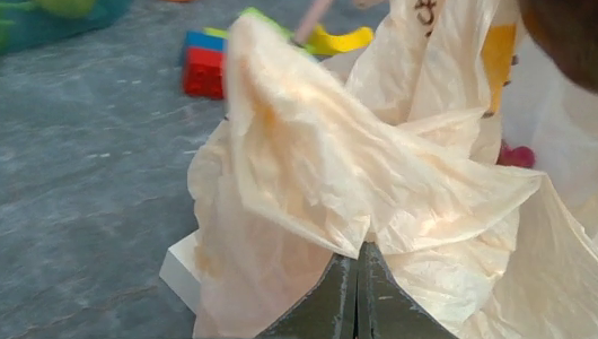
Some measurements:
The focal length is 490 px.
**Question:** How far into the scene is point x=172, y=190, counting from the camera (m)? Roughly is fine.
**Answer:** It's 0.34 metres away.

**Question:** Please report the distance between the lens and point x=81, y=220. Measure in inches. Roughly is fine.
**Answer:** Around 12 inches.

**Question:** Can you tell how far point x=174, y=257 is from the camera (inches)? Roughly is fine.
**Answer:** Point x=174, y=257 sits about 11 inches away.

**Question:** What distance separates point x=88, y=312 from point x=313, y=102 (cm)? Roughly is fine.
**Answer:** Roughly 20 centimetres.

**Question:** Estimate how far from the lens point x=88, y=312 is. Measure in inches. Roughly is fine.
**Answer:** Estimated at 11 inches.

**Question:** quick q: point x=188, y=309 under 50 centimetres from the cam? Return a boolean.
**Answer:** True

